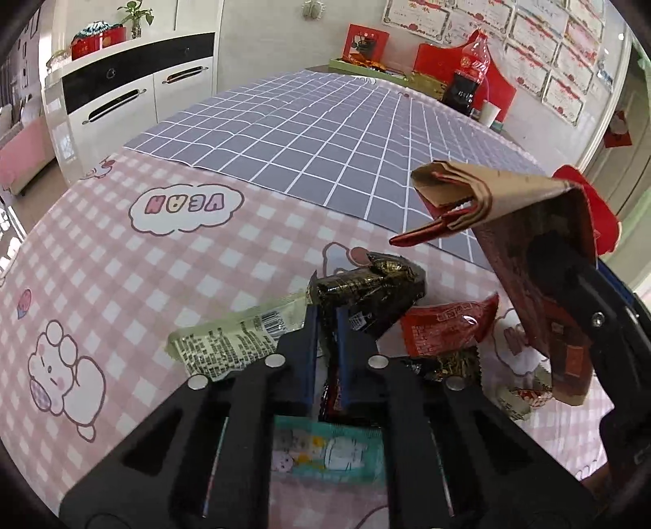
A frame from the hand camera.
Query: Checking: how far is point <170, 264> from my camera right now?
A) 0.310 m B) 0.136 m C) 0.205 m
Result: B
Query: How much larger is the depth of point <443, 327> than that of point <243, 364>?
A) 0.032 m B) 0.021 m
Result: A
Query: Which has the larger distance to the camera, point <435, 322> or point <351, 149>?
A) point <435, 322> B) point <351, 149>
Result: B
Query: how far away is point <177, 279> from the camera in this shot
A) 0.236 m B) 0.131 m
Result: B
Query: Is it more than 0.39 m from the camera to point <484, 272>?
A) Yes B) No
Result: B
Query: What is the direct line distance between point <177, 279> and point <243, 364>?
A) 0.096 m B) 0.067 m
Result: B
